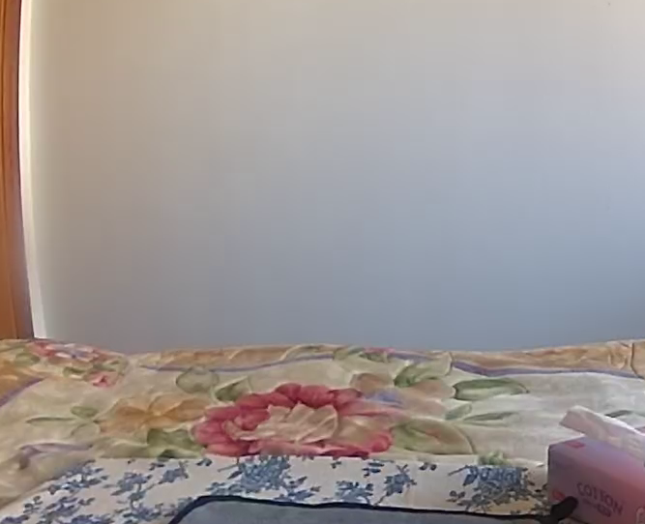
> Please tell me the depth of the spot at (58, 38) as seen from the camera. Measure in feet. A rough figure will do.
7 feet.
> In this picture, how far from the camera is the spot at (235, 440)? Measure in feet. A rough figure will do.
3 feet.
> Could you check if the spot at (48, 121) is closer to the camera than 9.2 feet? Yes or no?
Yes.
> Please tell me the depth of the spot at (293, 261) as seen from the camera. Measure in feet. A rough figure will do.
6 feet.
